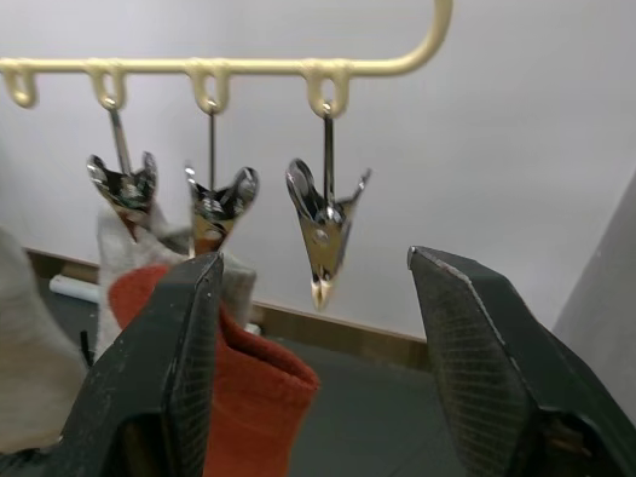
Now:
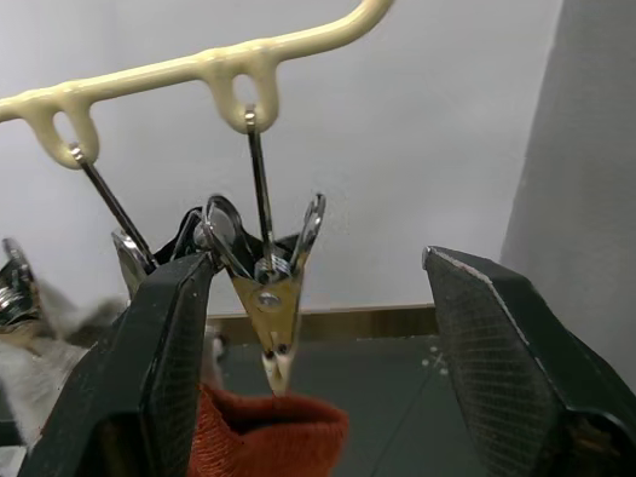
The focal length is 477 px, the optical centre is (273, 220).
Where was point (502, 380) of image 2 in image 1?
on the gripper
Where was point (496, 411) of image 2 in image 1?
on the gripper
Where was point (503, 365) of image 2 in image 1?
on the gripper
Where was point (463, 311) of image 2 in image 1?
on the gripper
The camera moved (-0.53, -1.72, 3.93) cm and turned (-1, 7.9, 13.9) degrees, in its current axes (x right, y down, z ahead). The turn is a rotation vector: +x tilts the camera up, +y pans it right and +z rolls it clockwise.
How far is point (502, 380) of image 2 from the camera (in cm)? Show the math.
In image 1: it moves with the camera, so can't triangulate
Depth by eye ≈ 7.3 cm
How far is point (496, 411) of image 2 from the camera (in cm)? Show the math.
In image 1: it moves with the camera, so can't triangulate
Depth by eye ≈ 7.5 cm
